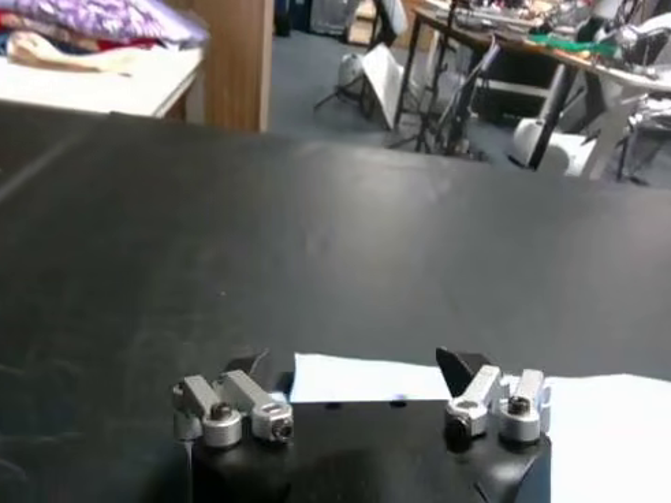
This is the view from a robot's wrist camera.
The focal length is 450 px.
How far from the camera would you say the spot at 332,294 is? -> 30.9 cm
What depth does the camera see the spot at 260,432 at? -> 15.4 cm
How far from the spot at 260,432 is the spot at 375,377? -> 10.7 cm
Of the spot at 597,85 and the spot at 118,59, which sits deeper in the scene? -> The spot at 597,85
